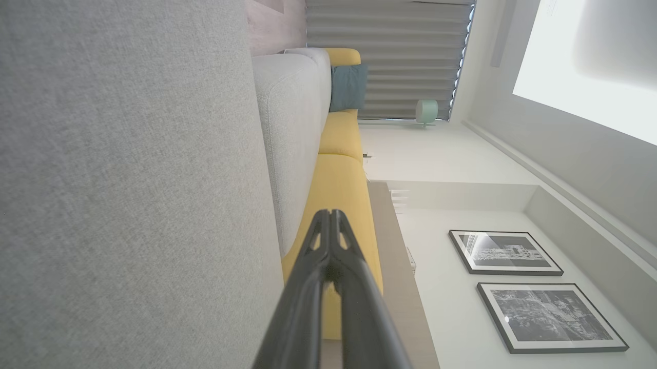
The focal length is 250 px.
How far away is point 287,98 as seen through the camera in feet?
2.247

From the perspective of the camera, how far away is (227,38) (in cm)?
27.7

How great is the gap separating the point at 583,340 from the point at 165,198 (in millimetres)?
1977

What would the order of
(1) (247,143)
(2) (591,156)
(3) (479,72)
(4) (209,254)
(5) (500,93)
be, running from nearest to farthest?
(4) (209,254)
(1) (247,143)
(2) (591,156)
(5) (500,93)
(3) (479,72)

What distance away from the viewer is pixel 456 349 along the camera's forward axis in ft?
4.098

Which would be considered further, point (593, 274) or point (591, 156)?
point (591, 156)

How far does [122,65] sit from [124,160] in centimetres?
5.5

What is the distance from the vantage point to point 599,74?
5.542ft

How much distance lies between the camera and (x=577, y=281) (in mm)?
1578

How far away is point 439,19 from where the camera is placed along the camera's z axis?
3.040 metres

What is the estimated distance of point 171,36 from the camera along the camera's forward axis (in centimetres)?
18.1

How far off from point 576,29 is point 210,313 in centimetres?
299.4

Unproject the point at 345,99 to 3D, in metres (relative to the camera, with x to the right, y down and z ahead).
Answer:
(0.189, -1.040, 2.722)

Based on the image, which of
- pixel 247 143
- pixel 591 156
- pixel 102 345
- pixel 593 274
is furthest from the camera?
pixel 591 156

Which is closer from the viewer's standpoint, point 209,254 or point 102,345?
point 102,345

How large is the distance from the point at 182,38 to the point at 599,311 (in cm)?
225.0

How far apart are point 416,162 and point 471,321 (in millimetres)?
1500

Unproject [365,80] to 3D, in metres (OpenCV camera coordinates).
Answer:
(0.401, -1.253, 2.717)

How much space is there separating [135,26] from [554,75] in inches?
117.57

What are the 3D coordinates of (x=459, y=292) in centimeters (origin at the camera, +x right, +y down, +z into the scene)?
(81.5, 60.9, 153.7)

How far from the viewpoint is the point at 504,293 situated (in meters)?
1.505

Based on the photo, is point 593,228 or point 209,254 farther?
point 593,228

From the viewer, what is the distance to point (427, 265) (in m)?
1.733
